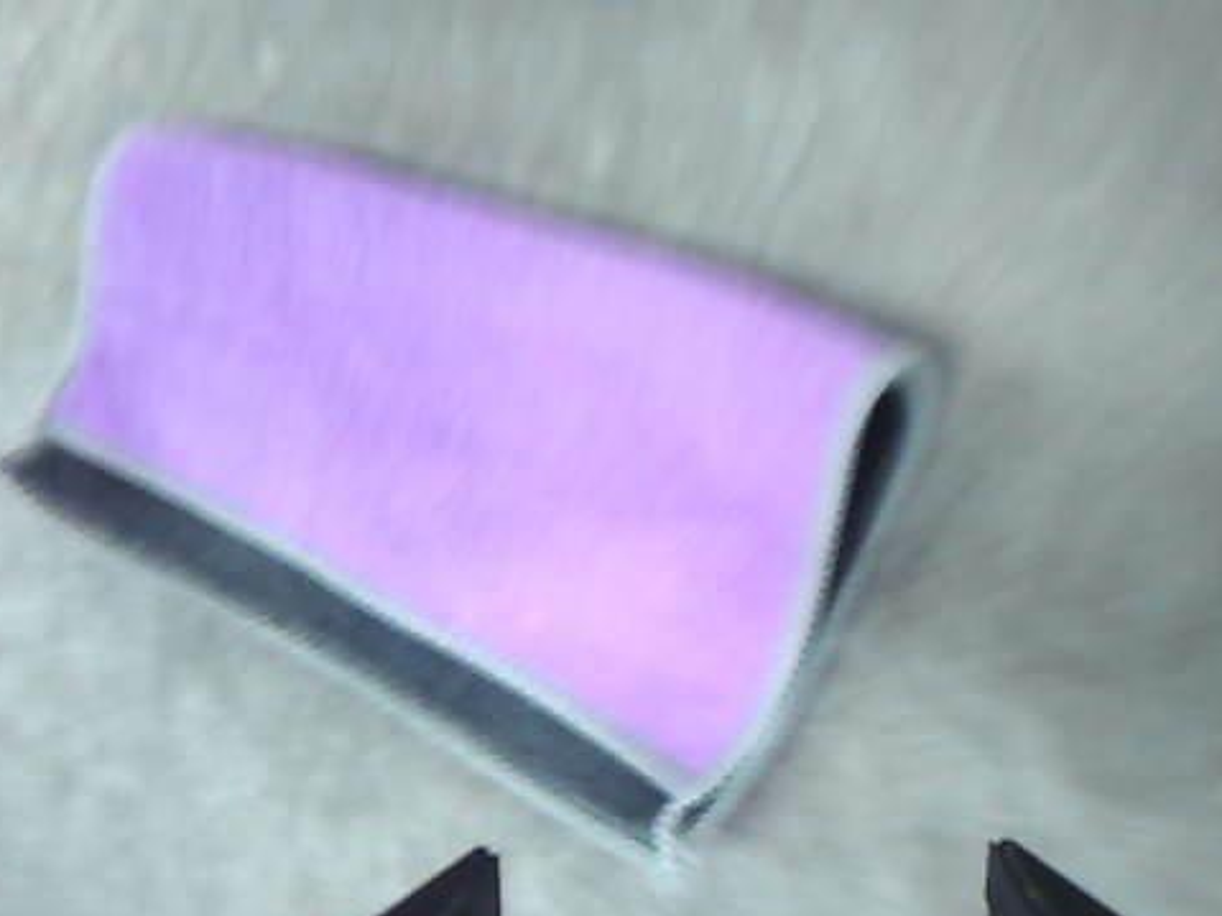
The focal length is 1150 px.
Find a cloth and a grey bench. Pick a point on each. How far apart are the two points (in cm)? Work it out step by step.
Cloth: at (475, 473), depth ~ 27.0 cm
Grey bench: at (1202, 386), depth ~ 20.5 cm
Gap across the image ~ 14.4 cm
Depth gap = 27.0 - 20.5 = 6.5 cm
Straight-line distance = sqrt(gap across the image**2 + depth gap**2) = sqrt(14.4**2 + 6.5**2) = 15.8 cm
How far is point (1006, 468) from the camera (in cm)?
22.0
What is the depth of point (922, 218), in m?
0.234
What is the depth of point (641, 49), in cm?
27.1
